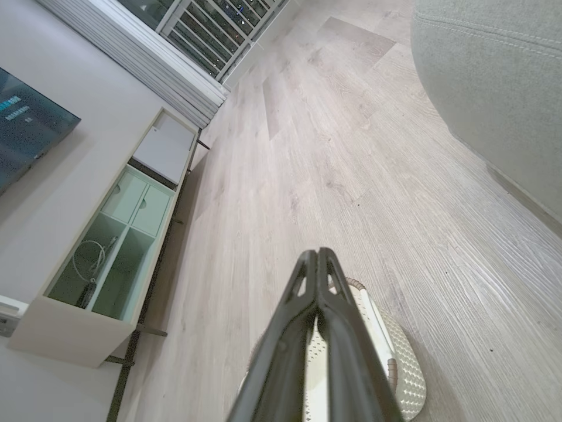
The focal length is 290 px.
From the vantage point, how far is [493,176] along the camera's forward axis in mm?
524

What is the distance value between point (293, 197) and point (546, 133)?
0.94 meters

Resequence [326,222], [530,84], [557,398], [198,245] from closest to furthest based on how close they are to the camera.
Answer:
[530,84], [557,398], [326,222], [198,245]

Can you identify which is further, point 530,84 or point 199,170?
point 199,170

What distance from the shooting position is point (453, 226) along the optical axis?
540 mm

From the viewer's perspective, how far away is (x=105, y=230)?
1573mm

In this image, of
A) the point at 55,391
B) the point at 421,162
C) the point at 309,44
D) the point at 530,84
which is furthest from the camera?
the point at 309,44

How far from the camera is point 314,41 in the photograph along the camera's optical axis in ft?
6.84

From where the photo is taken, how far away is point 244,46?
148.06 inches

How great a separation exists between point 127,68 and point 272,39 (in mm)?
1673

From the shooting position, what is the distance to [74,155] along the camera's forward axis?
1958mm

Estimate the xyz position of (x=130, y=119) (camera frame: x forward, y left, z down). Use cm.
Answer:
(270.5, 130.6, -79.8)

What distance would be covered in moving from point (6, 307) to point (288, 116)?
4.881ft

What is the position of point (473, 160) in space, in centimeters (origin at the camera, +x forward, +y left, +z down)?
(57.5, -40.9, -10.6)

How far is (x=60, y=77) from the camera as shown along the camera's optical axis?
239.2 cm

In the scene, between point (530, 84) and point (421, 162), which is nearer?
point (530, 84)

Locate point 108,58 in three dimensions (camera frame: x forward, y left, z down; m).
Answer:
(3.284, 1.829, -1.629)

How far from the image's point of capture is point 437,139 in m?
0.69

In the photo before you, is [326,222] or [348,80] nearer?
[326,222]

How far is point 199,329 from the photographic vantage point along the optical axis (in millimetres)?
1177

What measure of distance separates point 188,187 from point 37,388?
5.714ft

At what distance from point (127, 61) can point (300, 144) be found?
10.014ft

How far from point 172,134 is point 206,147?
51.8cm
